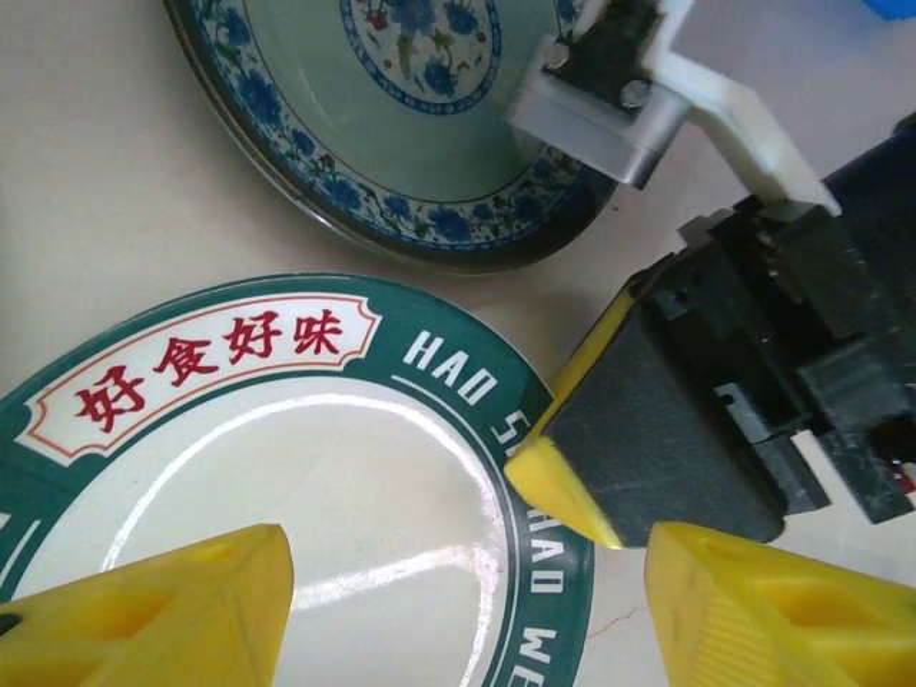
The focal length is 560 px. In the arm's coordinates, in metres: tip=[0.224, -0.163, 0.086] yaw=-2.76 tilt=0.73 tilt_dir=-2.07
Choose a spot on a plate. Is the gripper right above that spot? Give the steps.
Plate: at (348, 411)
Where the gripper would land: (320, 472)
Offset right in the picture: about 0.006 m
Offset up in the picture: about 0.016 m
Picture right, in the arm's axes = (cos(yaw), sin(yaw)) = (cos(-2.76), sin(-2.76)) = (-0.928, -0.372)
Picture up, in the arm's axes = (-sin(yaw), cos(yaw)) = (0.372, -0.928)
Move = offset right * picture right + offset up * picture up = 0.006 * (-0.928, -0.372) + 0.016 * (0.372, -0.928) = (0.000, -0.017) m
New position = tip + move = (0.224, -0.163) + (0.000, -0.017) = (0.224, -0.180) m
Length of the move = sqrt(0.000^2 + (-0.017)^2) = 0.017 m
Lined up (within 0.02 m)? 0.017 < 0.02, so yes
